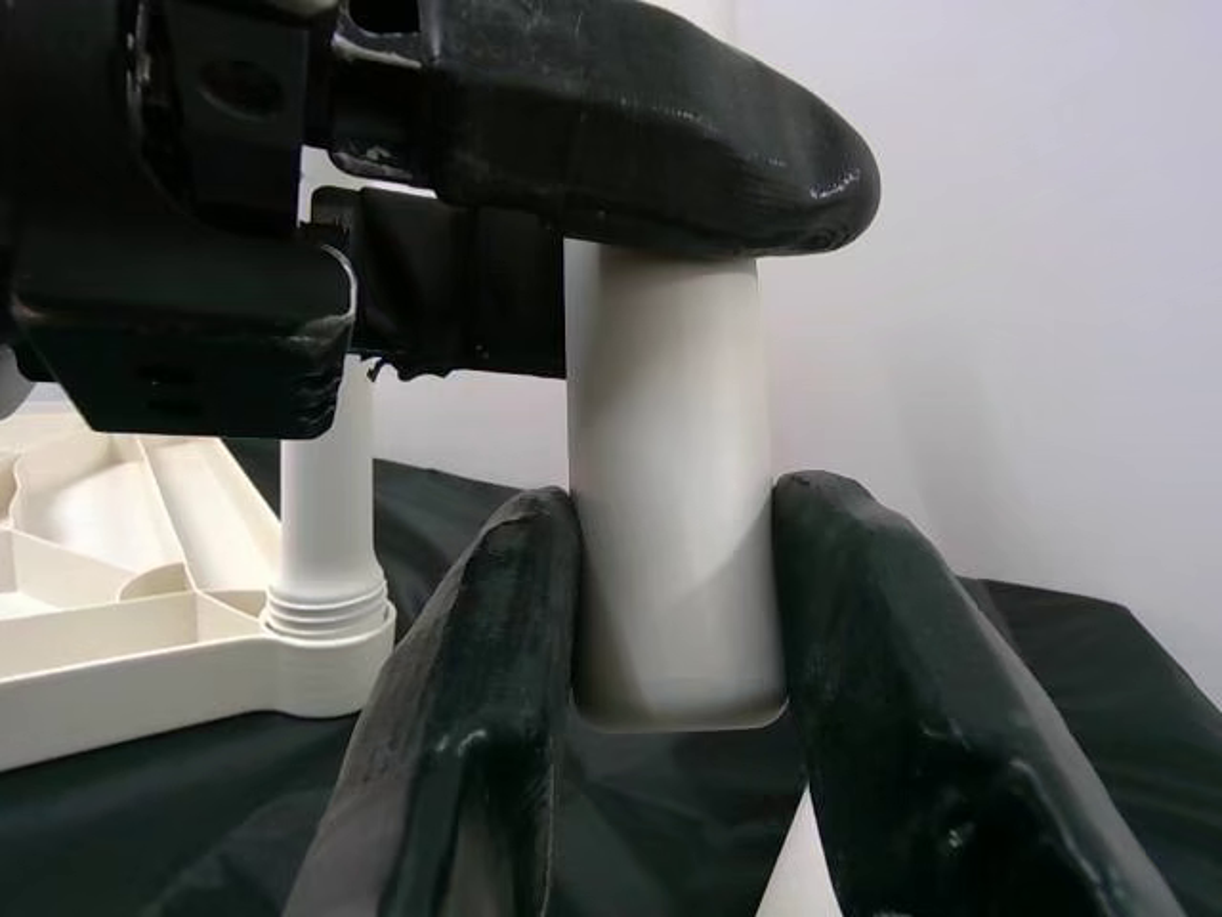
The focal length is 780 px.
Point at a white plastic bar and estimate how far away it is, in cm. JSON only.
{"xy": [669, 371], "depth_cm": 9.0}
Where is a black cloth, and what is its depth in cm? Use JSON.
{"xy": [193, 820], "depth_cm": 26.8}
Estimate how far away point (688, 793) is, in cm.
30.4
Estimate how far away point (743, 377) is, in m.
0.093
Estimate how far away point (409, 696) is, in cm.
6.2
